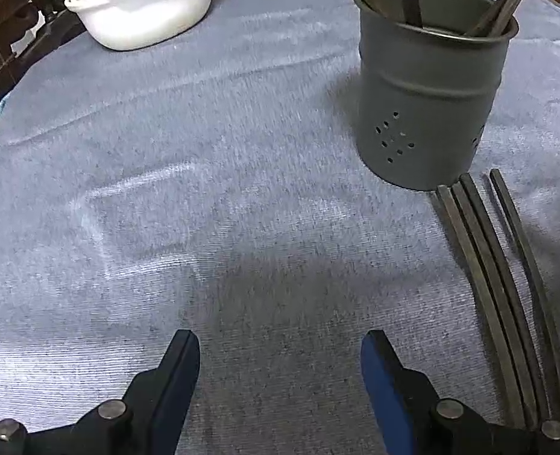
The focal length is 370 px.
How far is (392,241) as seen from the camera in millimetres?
187

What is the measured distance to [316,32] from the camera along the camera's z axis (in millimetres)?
337

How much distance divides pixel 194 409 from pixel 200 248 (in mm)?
86

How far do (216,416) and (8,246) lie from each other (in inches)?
7.75

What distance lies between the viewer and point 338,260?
0.185m

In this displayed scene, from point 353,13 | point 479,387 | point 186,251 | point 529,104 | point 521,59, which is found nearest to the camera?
point 479,387

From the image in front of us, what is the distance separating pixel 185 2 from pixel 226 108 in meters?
0.192

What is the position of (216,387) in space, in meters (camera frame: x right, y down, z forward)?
(-0.029, 0.074, 0.157)

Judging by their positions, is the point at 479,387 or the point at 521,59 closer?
the point at 479,387

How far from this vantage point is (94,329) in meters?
0.178

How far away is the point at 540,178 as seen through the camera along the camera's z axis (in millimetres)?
198

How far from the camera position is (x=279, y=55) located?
316 mm

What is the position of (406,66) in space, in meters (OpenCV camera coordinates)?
(0.055, -0.071, 0.144)

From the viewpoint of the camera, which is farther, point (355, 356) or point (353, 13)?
point (353, 13)

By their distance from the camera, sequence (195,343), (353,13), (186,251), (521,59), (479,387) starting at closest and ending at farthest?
(195,343), (479,387), (186,251), (521,59), (353,13)

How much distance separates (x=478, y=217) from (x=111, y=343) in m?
0.208

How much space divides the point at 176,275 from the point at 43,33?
558 mm

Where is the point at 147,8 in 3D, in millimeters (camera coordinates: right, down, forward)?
(-140, -234, 324)

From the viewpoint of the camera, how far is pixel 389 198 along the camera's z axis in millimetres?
202

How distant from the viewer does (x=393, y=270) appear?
0.584 feet

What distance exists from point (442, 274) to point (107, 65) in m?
0.397

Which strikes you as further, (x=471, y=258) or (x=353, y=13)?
(x=353, y=13)

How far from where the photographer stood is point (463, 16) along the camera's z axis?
15.9 centimetres
